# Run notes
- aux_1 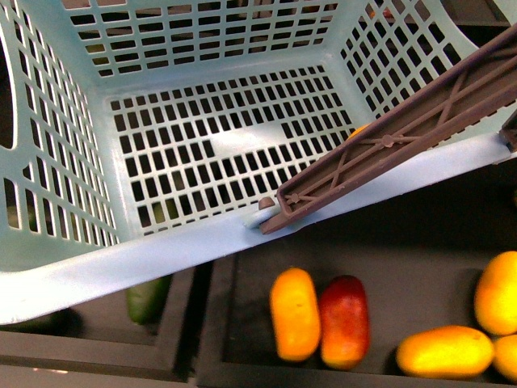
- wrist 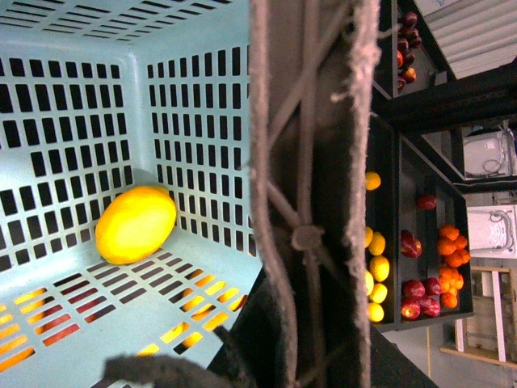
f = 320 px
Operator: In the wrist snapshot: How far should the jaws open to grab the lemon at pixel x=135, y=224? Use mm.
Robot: 83
